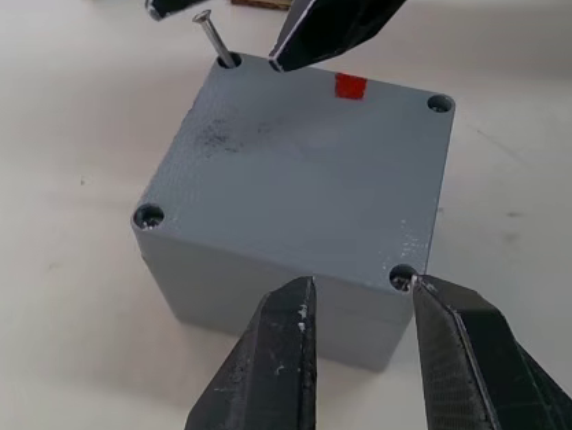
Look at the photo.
distance from camera to the spot at pixel (202, 418)? Answer: 2.6 inches
distance camera the spot at pixel (493, 230) Answer: 7.9 inches
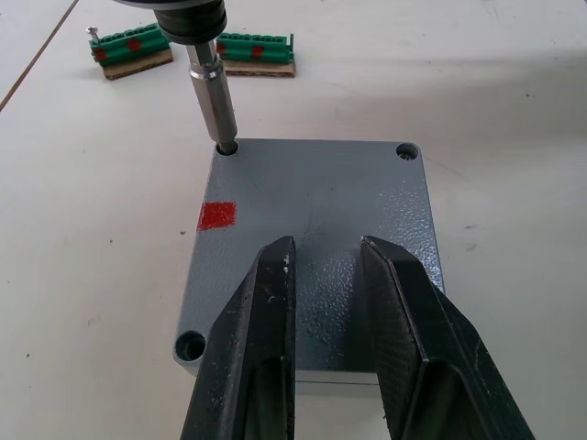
distance from camera to the spot at pixel (469, 236)? Answer: 6.7 inches
distance camera the spot at pixel (105, 45) Answer: 8.5 inches
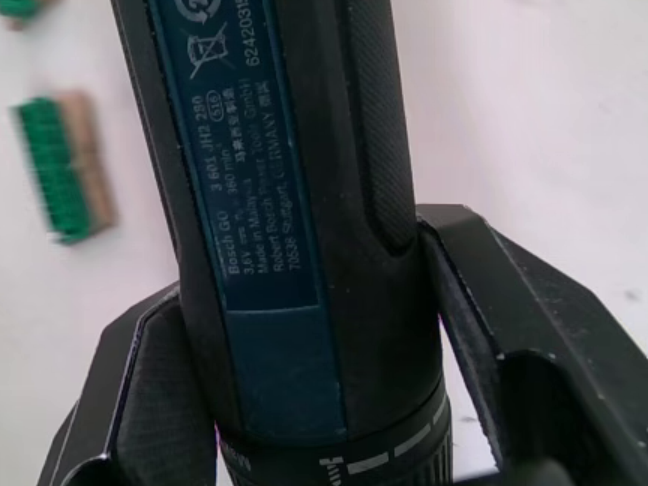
distance from camera to the spot at pixel (14, 95)? Answer: 7.2 inches
distance camera the spot at pixel (173, 84) Answer: 2.5 inches
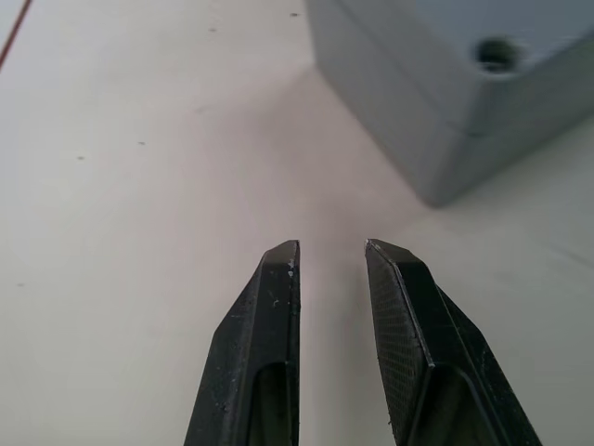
distance from camera to the spot at pixel (438, 146)? Answer: 3.4 inches
distance camera the spot at pixel (341, 259) Answer: 4.2 inches
